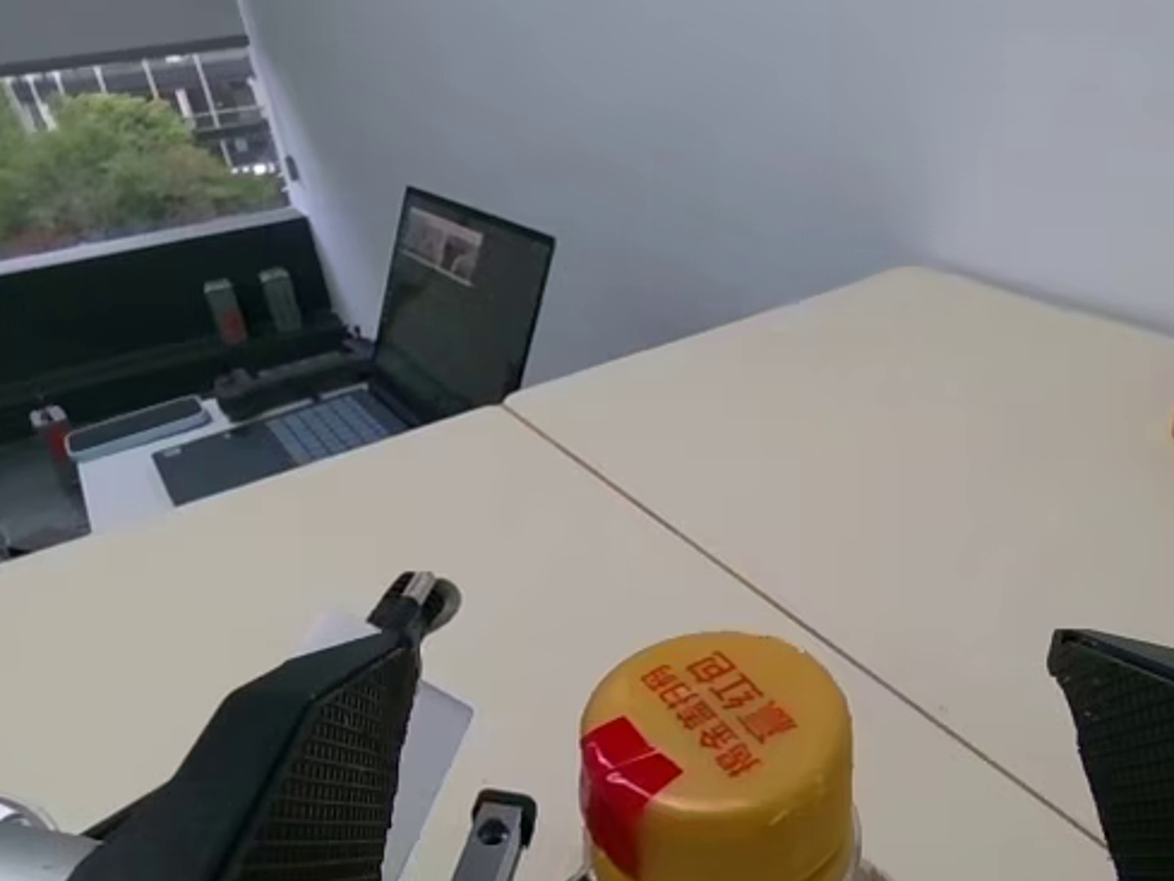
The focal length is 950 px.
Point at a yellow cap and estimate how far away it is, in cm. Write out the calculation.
Position in the image: (716, 738)
Endpoints: (581, 792), (850, 786)
Apparent size = √((850 - 581)² + (792 - 786)²) = 269 px
Actual size ≈ 2.6 cm
Depth = focal length × actual size / apparent size = 950 × 2.6 / 269 = 9.2 cm
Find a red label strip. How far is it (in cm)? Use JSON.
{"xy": [627, 769], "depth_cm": 8.7}
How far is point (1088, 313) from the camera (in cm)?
65.4
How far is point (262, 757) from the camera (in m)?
0.07
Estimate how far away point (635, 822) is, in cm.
8.5
